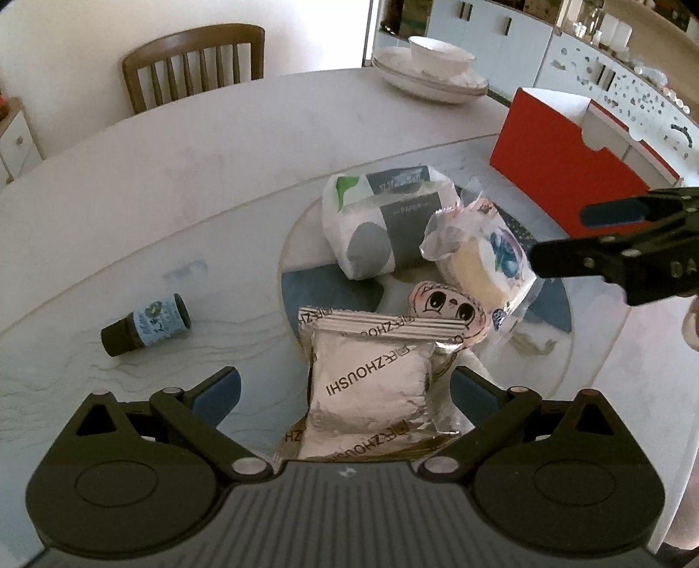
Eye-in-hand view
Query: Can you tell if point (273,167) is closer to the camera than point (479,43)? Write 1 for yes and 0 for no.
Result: 1
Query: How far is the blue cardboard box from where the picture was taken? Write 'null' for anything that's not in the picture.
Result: null
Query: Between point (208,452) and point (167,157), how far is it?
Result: approximately 34.9 cm
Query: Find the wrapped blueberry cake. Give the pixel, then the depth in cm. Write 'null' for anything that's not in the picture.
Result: (485,261), 18.8 cm
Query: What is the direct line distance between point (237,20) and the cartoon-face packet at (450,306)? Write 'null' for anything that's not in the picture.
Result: approximately 114.2 cm
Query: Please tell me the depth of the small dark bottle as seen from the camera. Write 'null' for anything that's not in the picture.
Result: approximately 17.1 cm
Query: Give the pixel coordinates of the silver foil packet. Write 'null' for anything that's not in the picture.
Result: (371,385)
